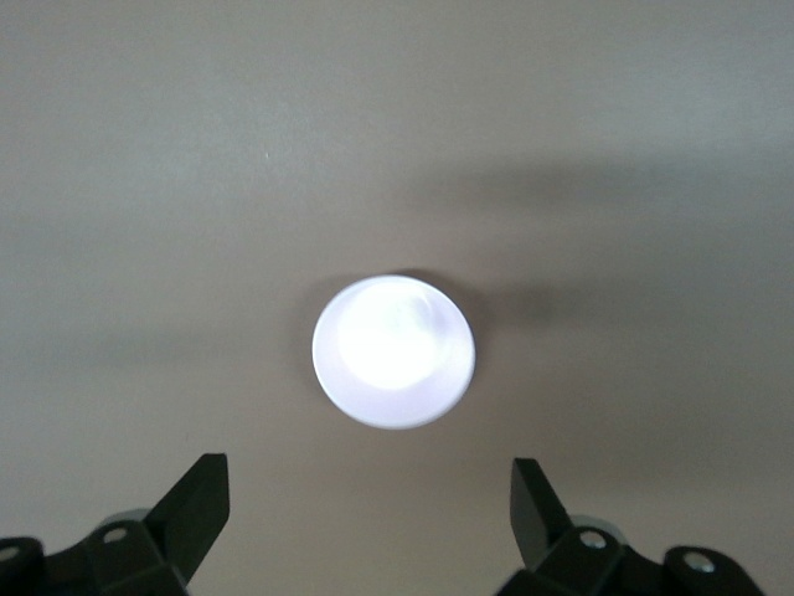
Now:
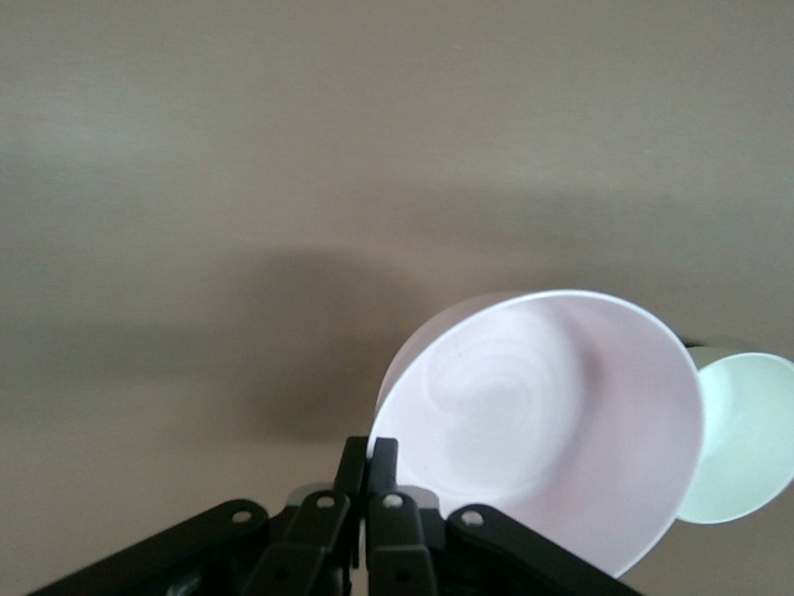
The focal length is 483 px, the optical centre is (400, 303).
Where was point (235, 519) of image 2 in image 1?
on the gripper
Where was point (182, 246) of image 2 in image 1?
[683, 159]
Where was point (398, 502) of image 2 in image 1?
on the gripper
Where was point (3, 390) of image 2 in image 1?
[554, 279]
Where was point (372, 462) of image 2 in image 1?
on the gripper
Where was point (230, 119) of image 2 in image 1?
[725, 58]
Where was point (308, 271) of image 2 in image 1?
[774, 167]
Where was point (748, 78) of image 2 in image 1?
out of view
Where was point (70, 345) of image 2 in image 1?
[599, 243]
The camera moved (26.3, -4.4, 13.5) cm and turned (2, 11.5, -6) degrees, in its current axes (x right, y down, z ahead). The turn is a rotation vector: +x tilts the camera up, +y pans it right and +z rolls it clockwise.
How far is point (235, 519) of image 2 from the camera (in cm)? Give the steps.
In image 1: it moves with the camera, so can't triangulate
Depth ≈ 10.8 cm
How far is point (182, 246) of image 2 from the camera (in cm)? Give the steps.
In image 1: (683, 159)
Lens distortion: small
Without the rotation = (683, 159) rotated by (-2, -11.5, 6) degrees = (574, 212)
Parallax in x = 574 - 182 = 392 px
Pixels from centre = 574 - 400 = 174 px
Depth = (focal length * move right - pixels from centre * move ahead) / parallax = (483 * 26.3 - 174 * 13.5) / 392 = (12702.9 - 2349) / 392 = 10353.9 / 392 = 26.4 cm
